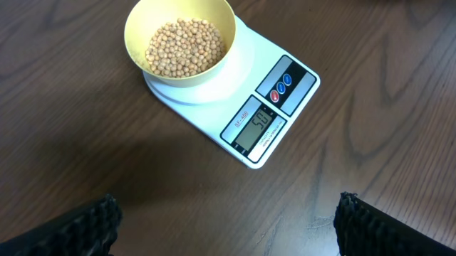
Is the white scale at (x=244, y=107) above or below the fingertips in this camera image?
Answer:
Above.
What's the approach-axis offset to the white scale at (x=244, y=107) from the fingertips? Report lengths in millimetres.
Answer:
Approximately 194 mm.
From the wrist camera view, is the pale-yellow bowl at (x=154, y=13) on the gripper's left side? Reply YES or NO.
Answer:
YES.
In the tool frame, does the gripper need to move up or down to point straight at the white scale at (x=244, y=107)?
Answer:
Down.
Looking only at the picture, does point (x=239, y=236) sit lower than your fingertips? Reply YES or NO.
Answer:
YES.
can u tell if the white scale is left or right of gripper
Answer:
Right.
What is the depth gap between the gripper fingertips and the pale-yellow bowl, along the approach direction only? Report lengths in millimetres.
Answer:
Approximately 233 mm.
